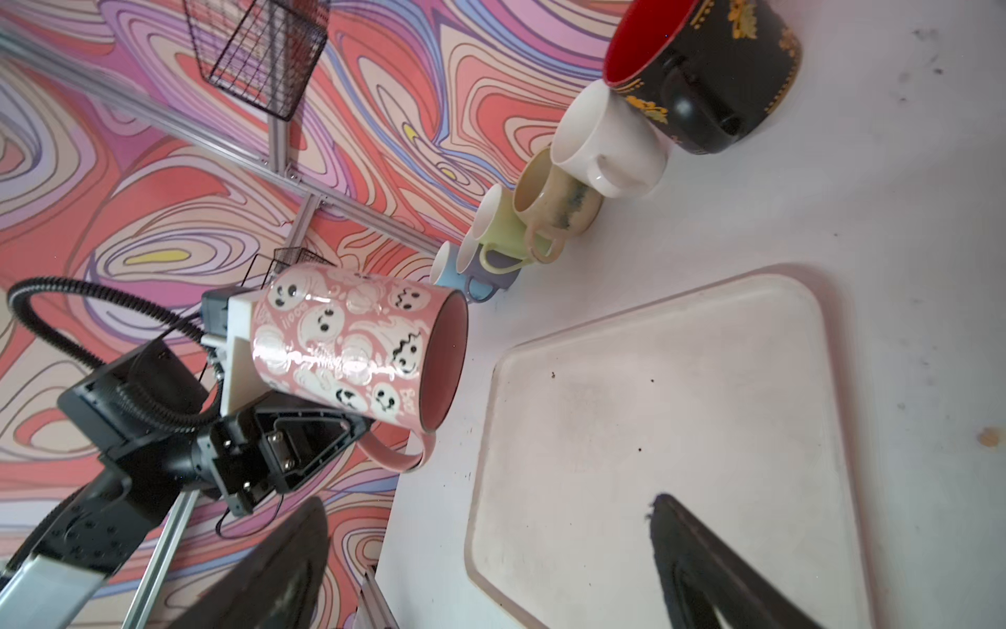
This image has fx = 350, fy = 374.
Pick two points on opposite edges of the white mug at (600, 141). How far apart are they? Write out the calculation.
Physical size ≈ 11.9 cm
Edges: (566, 111), (652, 186)
Apparent size = √((652 − 566)² + (186 − 111)²) = 114 px
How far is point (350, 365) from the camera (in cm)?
19.4
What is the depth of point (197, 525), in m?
0.65
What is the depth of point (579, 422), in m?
0.36
